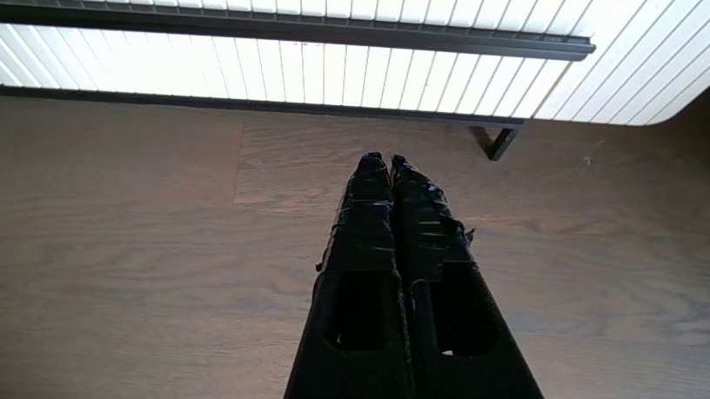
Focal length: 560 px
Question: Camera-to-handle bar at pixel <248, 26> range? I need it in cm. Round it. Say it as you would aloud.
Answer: forty-nine centimetres

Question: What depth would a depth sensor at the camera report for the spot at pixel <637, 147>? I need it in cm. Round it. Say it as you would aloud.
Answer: seventy-seven centimetres

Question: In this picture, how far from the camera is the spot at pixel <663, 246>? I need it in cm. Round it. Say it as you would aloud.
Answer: seventy-two centimetres

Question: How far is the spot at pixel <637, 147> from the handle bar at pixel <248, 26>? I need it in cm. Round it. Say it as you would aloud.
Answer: fifty-five centimetres

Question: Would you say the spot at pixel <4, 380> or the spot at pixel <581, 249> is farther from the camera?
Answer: the spot at pixel <581, 249>

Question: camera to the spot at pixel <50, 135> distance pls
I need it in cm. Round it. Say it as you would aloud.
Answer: seventy-three centimetres

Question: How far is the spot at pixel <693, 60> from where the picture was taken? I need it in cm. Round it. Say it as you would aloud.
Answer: fifty-two centimetres

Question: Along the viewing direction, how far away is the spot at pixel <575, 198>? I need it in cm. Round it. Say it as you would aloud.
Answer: seventy-four centimetres

